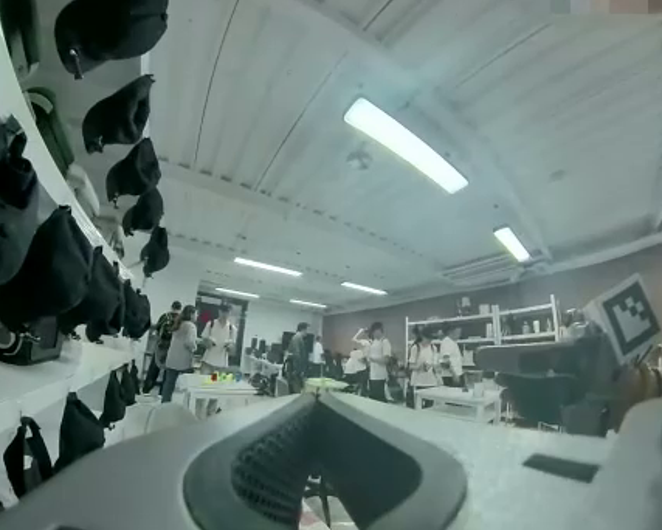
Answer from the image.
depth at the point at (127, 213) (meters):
0.7
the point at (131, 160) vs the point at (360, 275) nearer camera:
point at (131, 160)
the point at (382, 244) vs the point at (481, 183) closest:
point at (481, 183)
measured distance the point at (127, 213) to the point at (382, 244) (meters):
3.3
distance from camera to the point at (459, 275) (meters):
4.4
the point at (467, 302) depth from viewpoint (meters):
4.3
